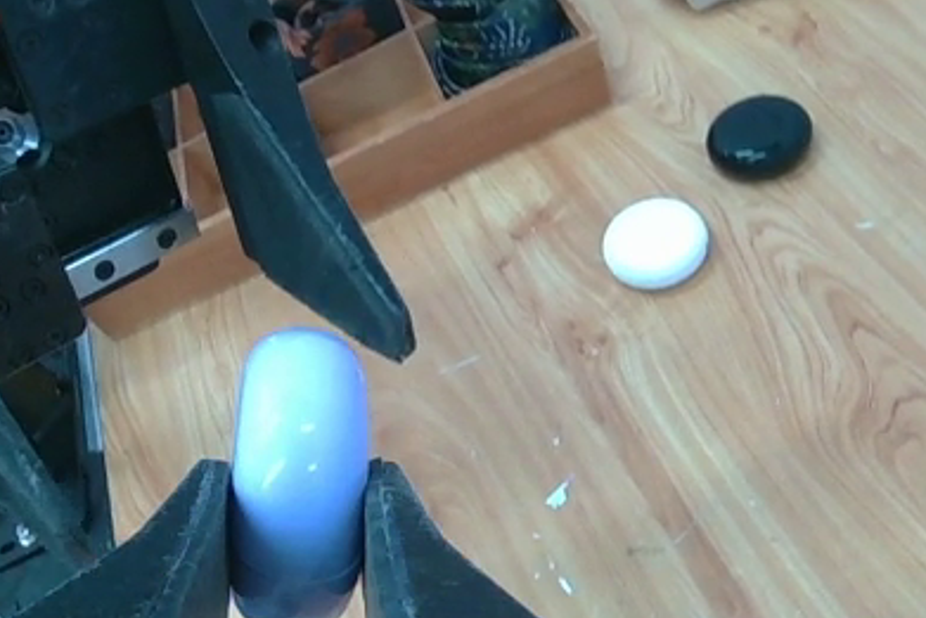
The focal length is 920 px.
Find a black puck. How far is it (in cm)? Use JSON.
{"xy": [761, 133], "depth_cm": 45.3}
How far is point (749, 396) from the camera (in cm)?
40.2
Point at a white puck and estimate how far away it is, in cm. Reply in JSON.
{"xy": [657, 245], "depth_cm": 44.3}
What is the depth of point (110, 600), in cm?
8.9
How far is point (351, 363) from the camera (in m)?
0.142
